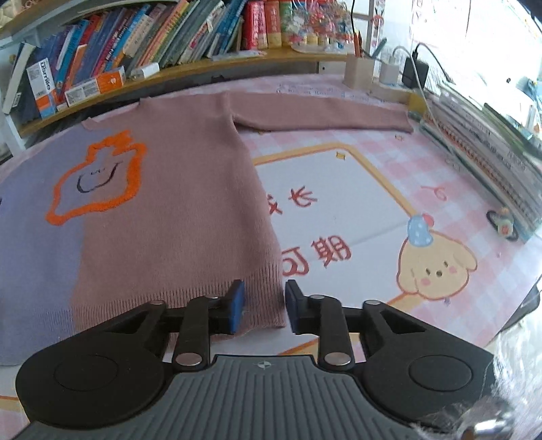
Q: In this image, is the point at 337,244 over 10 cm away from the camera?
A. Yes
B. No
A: A
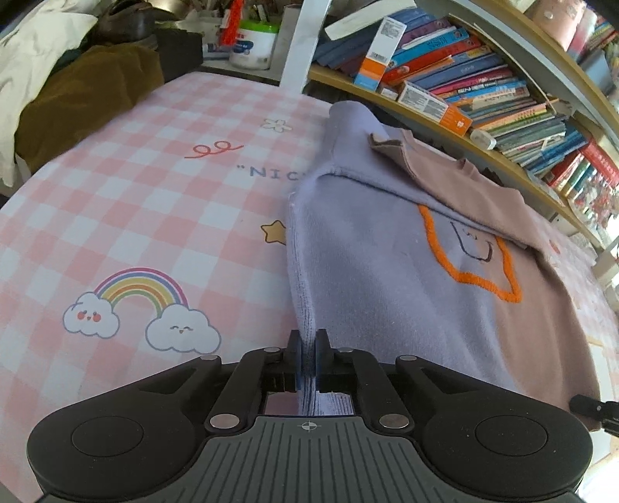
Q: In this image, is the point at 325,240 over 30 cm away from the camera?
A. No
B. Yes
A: A
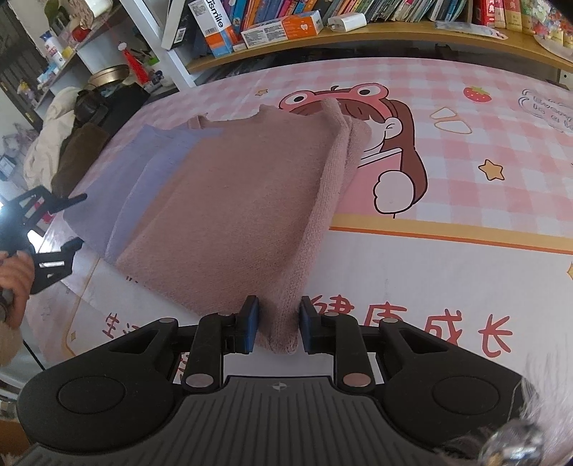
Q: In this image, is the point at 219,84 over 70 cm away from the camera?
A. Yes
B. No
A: B
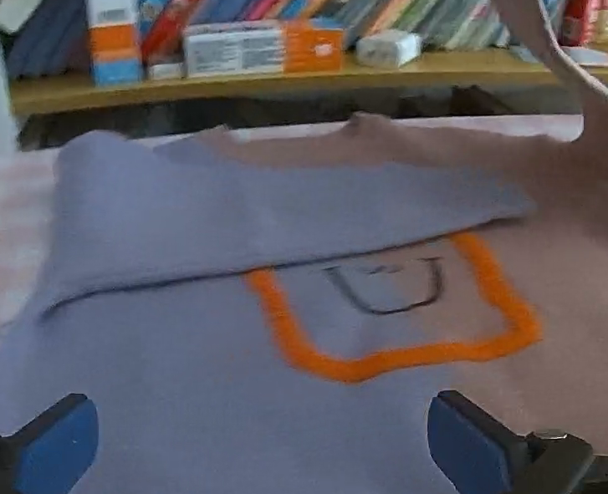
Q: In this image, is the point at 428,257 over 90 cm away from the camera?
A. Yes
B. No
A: B
